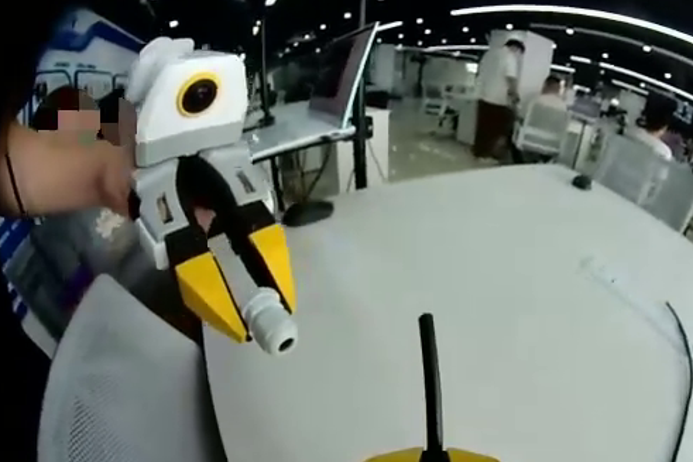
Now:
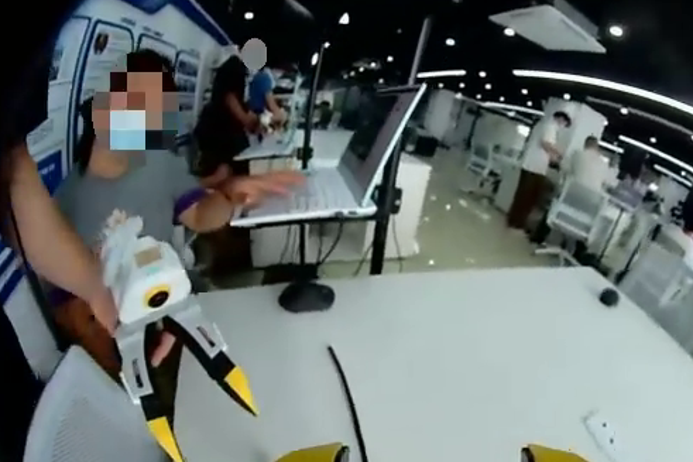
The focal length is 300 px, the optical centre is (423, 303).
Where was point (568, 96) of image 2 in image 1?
[510, 26]
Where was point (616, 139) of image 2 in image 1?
[567, 60]
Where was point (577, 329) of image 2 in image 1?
[558, 206]
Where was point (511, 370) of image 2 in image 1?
[506, 235]
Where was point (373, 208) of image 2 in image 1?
[352, 128]
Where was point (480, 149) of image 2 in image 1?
[432, 90]
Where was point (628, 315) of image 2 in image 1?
[603, 195]
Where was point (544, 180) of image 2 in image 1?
[503, 109]
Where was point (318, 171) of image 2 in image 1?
[288, 121]
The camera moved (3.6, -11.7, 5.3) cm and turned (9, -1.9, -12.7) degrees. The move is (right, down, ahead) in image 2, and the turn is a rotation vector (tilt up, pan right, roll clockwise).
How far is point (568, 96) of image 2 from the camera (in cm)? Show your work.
Match in image 1: (510, 26)
Lens distortion: too large to triangulate
Depth by eye: about 395.4 cm
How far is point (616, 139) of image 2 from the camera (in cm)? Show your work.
Match in image 1: (567, 60)
Lens distortion: too large to triangulate
Depth by eye: about 398.4 cm
